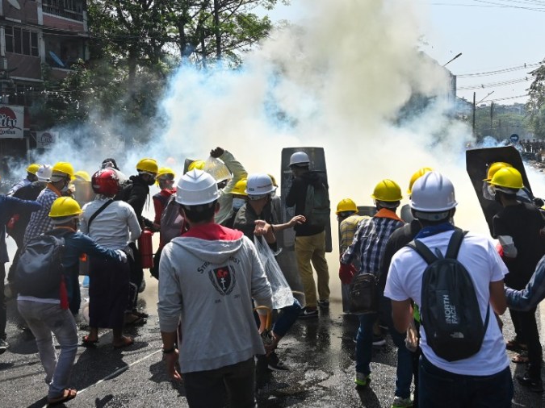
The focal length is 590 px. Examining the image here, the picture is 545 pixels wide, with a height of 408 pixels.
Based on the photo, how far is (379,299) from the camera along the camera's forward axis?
4.15m

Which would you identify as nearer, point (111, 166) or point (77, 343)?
point (77, 343)

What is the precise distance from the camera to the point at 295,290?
7343 mm

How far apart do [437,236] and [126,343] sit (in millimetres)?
4329

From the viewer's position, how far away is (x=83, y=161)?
29.0 meters

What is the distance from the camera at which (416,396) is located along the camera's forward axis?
12.3ft

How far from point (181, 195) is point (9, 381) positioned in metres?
3.36

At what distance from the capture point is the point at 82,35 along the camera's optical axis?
3375 cm

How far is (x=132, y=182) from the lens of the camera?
7.17 m

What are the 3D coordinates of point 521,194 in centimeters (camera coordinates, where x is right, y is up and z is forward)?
(210, 8, 489)

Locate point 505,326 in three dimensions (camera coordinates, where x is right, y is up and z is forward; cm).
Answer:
(254, -134, 636)

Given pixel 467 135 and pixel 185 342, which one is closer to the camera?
pixel 185 342

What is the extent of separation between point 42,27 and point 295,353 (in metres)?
31.6

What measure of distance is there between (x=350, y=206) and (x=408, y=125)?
19.4m

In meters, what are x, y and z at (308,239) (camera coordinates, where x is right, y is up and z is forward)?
(0.43, -0.42, 6.93)

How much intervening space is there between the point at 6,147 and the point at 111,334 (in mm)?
26277

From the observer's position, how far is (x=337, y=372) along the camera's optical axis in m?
5.22

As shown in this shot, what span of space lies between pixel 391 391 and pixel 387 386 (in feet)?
0.35

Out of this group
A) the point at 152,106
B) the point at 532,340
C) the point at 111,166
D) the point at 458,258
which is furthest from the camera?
the point at 152,106

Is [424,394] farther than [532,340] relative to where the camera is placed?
No

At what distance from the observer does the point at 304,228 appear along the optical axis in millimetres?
6884

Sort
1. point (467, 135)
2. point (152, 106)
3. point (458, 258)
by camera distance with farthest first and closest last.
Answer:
point (467, 135) → point (152, 106) → point (458, 258)

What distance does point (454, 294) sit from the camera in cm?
248
